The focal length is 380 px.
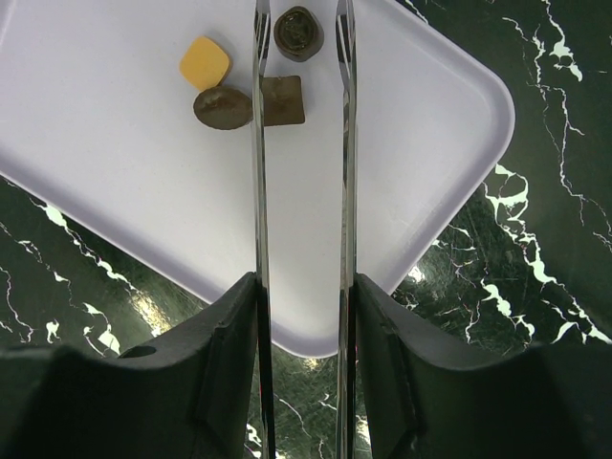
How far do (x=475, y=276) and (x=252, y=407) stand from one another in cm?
20.3

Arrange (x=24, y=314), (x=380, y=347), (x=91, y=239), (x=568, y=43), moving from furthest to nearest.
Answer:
(x=24, y=314) → (x=91, y=239) → (x=568, y=43) → (x=380, y=347)

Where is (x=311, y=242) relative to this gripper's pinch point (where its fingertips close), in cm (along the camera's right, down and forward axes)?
(0.3, -1.3, 10.7)

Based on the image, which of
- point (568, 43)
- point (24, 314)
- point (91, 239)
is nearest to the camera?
point (568, 43)

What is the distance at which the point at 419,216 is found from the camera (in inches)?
9.64

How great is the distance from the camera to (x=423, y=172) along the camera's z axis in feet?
0.78

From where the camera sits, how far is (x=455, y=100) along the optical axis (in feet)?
0.73

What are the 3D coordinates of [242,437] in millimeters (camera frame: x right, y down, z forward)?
(-20, 61, 112)

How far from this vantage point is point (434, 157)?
233 mm

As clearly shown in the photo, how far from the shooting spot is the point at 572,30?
0.21 meters

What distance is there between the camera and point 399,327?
0.09 meters

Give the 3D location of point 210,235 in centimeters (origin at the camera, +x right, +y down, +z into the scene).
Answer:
(-6.9, 0.1, 26.1)

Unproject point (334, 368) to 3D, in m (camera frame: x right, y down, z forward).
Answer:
(0.019, 0.104, 0.288)

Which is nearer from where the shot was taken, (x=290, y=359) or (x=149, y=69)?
(x=149, y=69)

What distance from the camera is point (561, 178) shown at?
0.23 metres

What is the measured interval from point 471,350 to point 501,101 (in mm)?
191

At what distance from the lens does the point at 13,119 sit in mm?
248

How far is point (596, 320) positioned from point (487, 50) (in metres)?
0.20

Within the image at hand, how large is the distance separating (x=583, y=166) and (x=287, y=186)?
0.614 feet

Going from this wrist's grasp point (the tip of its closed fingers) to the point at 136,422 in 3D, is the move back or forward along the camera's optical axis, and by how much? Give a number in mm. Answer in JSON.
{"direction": "back", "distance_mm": 98}

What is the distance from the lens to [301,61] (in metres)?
0.22

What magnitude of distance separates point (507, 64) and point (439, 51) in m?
0.04

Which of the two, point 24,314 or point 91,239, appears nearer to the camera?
point 91,239

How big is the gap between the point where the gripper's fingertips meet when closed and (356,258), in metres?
0.11

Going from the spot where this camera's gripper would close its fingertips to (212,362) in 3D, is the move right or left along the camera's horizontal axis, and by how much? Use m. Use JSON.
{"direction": "left", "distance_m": 0.018}

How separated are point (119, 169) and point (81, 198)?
3.6 cm

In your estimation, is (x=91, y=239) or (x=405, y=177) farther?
(x=91, y=239)
